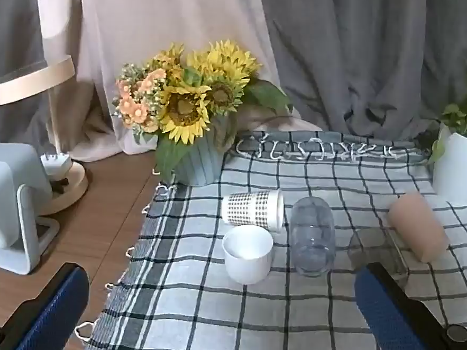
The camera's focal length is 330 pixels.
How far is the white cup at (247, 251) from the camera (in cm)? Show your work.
Real size ≈ 8.4 cm
Endpoints: (247, 224), (247, 284)
Size in pixels = 284 - 224 = 60 px
Depth = focal length · real size / size in pixels = 330 · 8.4 / 60 = 46.2 cm
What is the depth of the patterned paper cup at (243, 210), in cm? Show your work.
Real size ≈ 10.2 cm
Endpoints: (220, 210), (283, 210)
Size in pixels = 283 - 220 = 63 px
Depth = focal length · real size / size in pixels = 330 · 10.2 / 63 = 53.4 cm
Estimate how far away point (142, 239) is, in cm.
52.8
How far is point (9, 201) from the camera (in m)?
0.412
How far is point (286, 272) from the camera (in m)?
0.452
